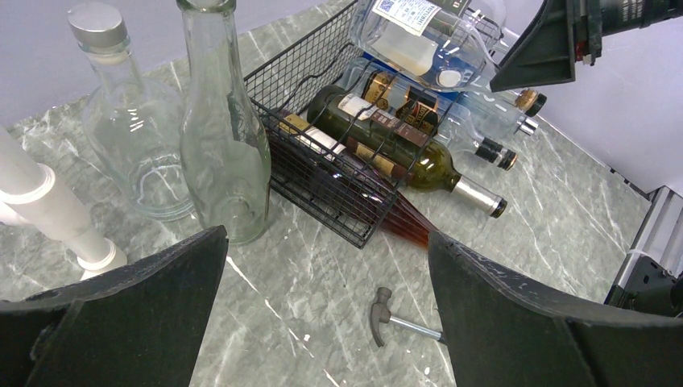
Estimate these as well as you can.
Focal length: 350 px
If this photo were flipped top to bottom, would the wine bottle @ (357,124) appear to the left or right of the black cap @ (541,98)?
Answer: left
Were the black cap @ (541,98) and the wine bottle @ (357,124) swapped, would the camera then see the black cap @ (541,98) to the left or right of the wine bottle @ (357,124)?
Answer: left
